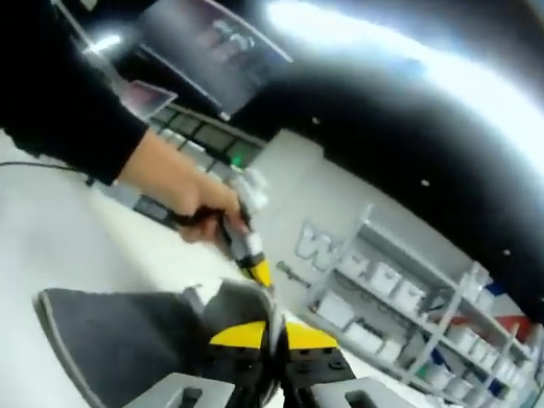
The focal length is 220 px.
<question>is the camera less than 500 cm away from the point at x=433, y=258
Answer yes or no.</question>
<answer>yes</answer>
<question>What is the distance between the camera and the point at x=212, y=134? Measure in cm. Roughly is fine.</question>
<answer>430</answer>
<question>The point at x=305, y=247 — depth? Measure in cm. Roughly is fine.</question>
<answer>278</answer>
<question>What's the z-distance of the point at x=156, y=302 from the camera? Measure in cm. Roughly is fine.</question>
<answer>29</answer>
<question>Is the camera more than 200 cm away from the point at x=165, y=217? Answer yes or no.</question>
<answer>yes</answer>
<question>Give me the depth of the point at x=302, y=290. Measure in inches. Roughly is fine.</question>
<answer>102</answer>
